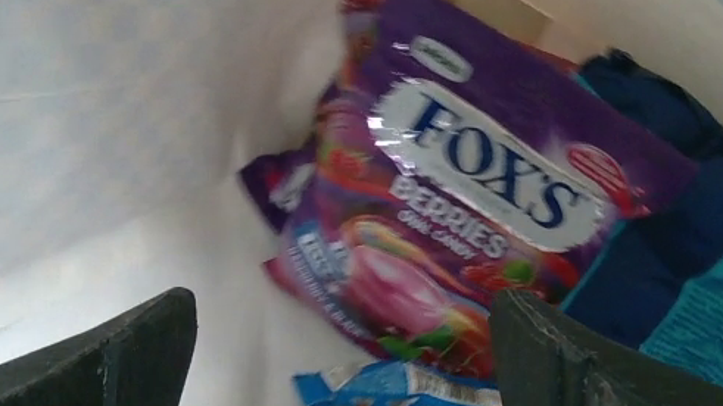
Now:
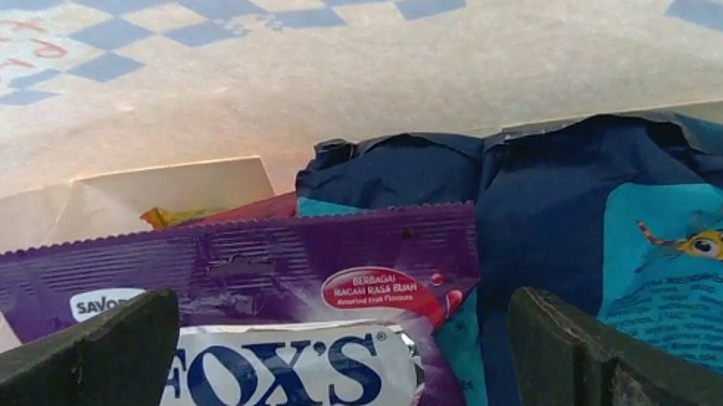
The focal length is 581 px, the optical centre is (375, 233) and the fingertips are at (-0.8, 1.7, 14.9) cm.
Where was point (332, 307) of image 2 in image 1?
[566, 160]
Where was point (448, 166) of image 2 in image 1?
[685, 125]
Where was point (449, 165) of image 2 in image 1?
[686, 125]
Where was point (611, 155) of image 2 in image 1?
out of view
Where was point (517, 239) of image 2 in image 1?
[695, 201]
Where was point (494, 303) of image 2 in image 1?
[640, 227]
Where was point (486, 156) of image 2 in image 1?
[715, 138]
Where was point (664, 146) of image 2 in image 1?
out of view
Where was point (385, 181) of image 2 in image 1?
[642, 106]
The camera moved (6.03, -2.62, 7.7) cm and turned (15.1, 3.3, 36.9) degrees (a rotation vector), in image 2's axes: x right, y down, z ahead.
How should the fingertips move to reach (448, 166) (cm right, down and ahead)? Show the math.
Same point in image 1: (685, 125)
Lens distortion: small
Without the rotation = (685, 125) rotated by (-15.1, -3.3, -36.9) degrees = (560, 128)
Disparity in x = 560 - 448 = 112 px
Pixels from centre = 560 - 375 = 185 px
Depth = (focal length × move right - pixels from centre × move ahead) / disparity = (581 × 6.03 - 185 × 7.7) / 112 = (3503.43 - 1424.5) / 112 = 2078.93 / 112 = 18.6 cm
Right of the camera = (x - centre x) × depth / focal length = (448 - 375) × 18.6 / 581 = 2.3 cm
Down from the camera = (y - centre y) × depth / focal length = (166 - 233) × 18.6 / 581 = -2.1 cm
Offset = (right, down, depth) - fingertips = (2.3, -2.1, 18.6) - (-0.8, 1.7, 14.9) = (3.1, -3.8, 3.7) cm
Would the fingertips close on that exact spot? no
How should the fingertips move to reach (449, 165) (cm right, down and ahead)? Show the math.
Same point in image 1: (686, 125)
Lens distortion: small
Without the rotation = (686, 125) rotated by (-15.1, -3.3, -36.9) degrees = (561, 128)
Disparity in x = 561 - 449 = 112 px
Pixels from centre = 561 - 375 = 186 px
Depth = (focal length × move right - pixels from centre × move ahead) / disparity = (581 × 6.03 - 186 × 7.7) / 112 = (3503.43 - 1432.2) / 112 = 2071.23 / 112 = 18.5 cm
Right of the camera = (x - centre x) × depth / focal length = (449 - 375) × 18.5 / 581 = 2.4 cm
Down from the camera = (y - centre y) × depth / focal length = (165 - 233) × 18.5 / 581 = -2.2 cm
Offset = (right, down, depth) - fingertips = (2.4, -2.2, 18.5) - (-0.8, 1.7, 14.9) = (3.2, -3.9, 3.6) cm
Would the fingertips close on that exact spot? no
